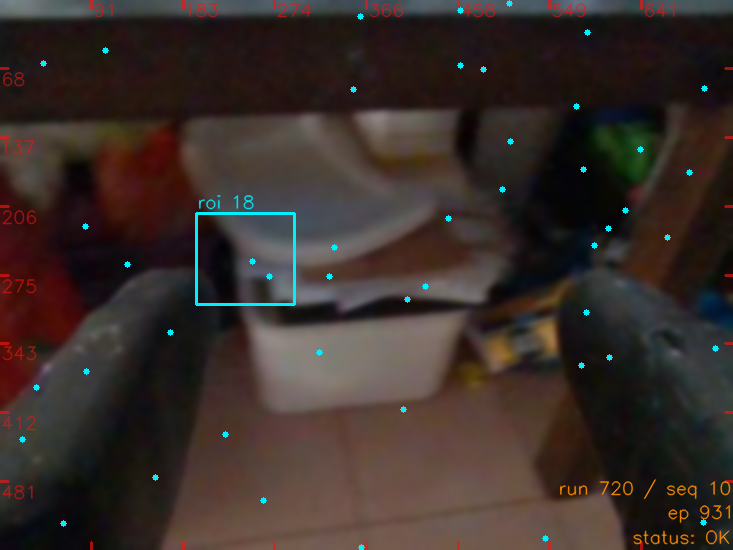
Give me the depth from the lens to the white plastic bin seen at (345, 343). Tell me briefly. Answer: Maybe 87.3 cm.
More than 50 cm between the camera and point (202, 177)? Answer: Yes
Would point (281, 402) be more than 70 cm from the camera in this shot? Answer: Yes
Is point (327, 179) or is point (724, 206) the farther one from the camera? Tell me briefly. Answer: The more distant is point (327, 179).
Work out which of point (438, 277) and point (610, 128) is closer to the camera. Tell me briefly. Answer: Point (438, 277) is closer.
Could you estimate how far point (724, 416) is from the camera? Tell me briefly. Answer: It's 6.5 cm away.
